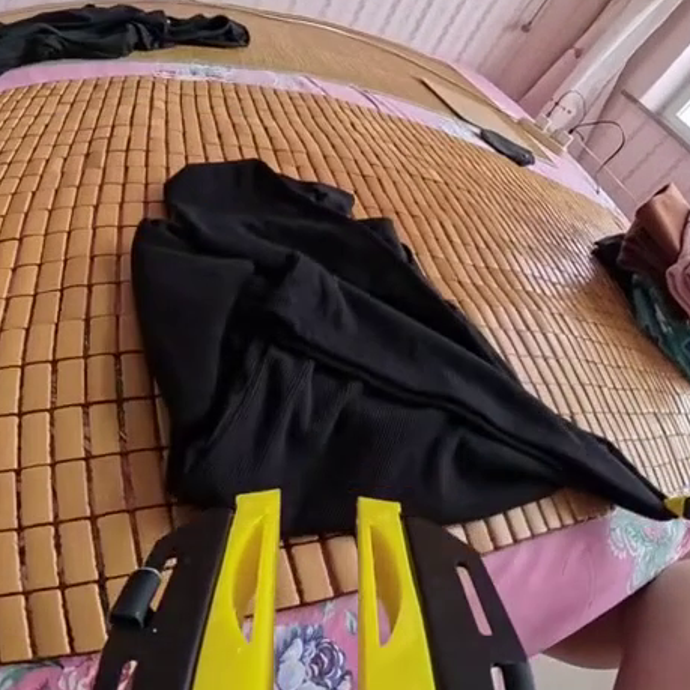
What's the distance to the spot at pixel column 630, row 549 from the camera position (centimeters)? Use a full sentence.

The range from the camera to the spot at pixel column 630, row 549 is 41.1 cm.

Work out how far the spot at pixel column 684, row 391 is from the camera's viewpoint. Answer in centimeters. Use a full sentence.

Along the camera's viewing axis, the spot at pixel column 684, row 391 is 74.7 cm out.

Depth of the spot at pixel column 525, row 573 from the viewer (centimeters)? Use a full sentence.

Along the camera's viewing axis, the spot at pixel column 525, row 573 is 32.7 cm out.

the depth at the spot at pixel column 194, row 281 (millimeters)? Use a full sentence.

The spot at pixel column 194, row 281 lies at roughly 344 mm from the camera.

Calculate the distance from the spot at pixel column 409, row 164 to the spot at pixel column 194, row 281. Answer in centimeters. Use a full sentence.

A straight line from the spot at pixel column 409, row 164 to the spot at pixel column 194, row 281 would be 57.1 cm long.

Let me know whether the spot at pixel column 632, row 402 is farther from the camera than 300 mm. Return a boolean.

true

